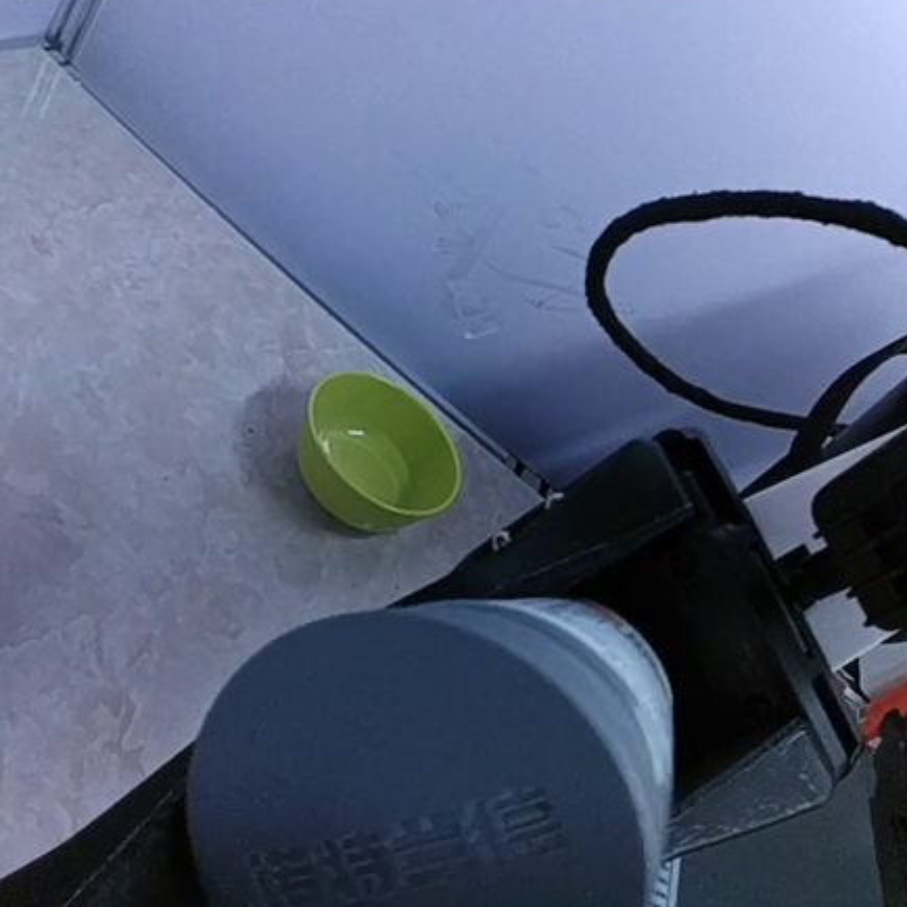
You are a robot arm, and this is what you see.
Prompt: By how much should the gripper move forward to bring its tips level with the lime-green bowl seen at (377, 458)? Report lengths in meters.
Response: About 0.368 m.

Prompt: Where does the lime-green bowl sit, left or right, with respect to the gripper?
Response: Left.

